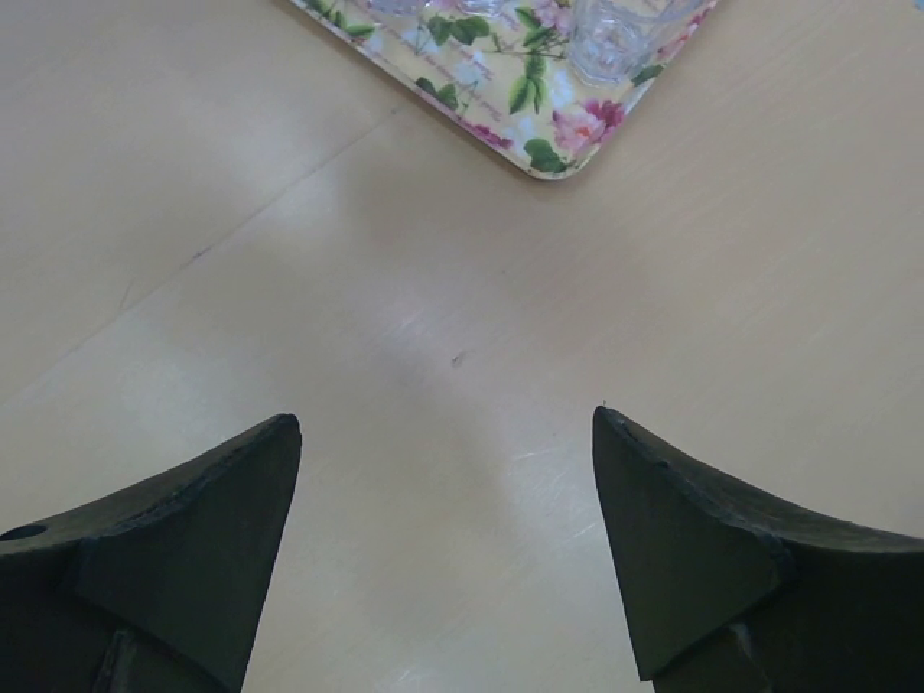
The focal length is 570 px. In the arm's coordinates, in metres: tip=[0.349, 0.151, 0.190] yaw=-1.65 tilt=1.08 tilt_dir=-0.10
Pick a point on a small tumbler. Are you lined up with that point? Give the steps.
Small tumbler: pixel (617, 35)
Going straight down, the gripper lands at: (445, 447)
Error right in the picture: about 0.105 m
Error up in the picture: about 0.243 m
Picture right, in the arm's axes = (cos(yaw), sin(yaw)) = (cos(-1.65), sin(-1.65)) = (-0.079, -0.997)
Picture up, in the arm's axes = (-sin(yaw), cos(yaw)) = (0.997, -0.079)
Move = error right * picture right + error up * picture up = 0.105 * (-0.079, -0.997) + 0.243 * (0.997, -0.079) = (0.234, -0.124) m
Target = tip + move = (0.349, 0.151) + (0.234, -0.124) = (0.583, 0.027) m
Length of the move = sqrt(0.234^2 + (-0.124)^2) = 0.265 m
Lined up (within 0.02 m)? 0.265 >= 0.02, so no
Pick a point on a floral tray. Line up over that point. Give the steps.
Floral tray: pixel (495, 75)
Going straight down, the gripper lands at: (445, 447)
Error right in the picture: about 0.031 m
Error up in the picture: about 0.216 m
Picture right, in the arm's axes = (cos(yaw), sin(yaw)) = (cos(-1.65), sin(-1.65)) = (-0.079, -0.997)
Picture up, in the arm's axes = (-sin(yaw), cos(yaw)) = (0.997, -0.079)
Move = error right * picture right + error up * picture up = 0.031 * (-0.079, -0.997) + 0.216 * (0.997, -0.079) = (0.213, -0.048) m
Target = tip + move = (0.349, 0.151) + (0.213, -0.048) = (0.562, 0.103) m
Length of the move = sqrt(0.213^2 + (-0.048)^2) = 0.218 m
Lined up before the move (within 0.02 m)? 0.218 >= 0.02, so no
